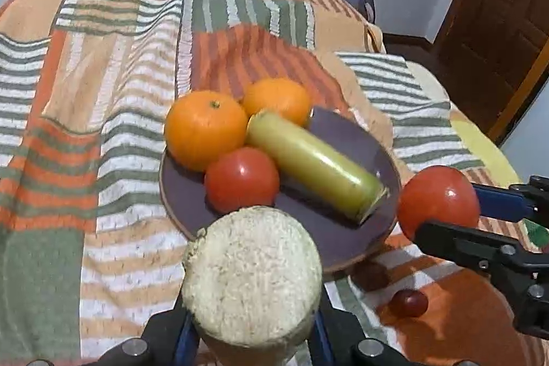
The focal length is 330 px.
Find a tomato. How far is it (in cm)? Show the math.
Position in the image: (243, 179)
Edges: (205, 185), (278, 172)
Apparent size = √((278 - 205)² + (185 - 172)²) = 74 px
Actual size ≈ 5.0 cm
Distance = focal length · actual size / apparent size = 330 · 5.0 / 74 = 22.3 cm
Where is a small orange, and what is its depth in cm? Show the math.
Position in the image: (204, 127)
Edges: (168, 150), (238, 103)
Apparent size = √((238 - 168)² + (150 - 103)²) = 84 px
Actual size ≈ 6.4 cm
Distance = focal length · actual size / apparent size = 330 · 6.4 / 84 = 25.1 cm
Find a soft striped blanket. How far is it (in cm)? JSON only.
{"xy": [20, 235], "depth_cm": 19.8}
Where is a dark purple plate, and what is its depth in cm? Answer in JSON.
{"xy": [342, 242], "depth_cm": 23.0}
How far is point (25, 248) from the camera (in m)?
0.193
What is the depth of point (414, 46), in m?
1.958
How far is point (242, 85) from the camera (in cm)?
34.6
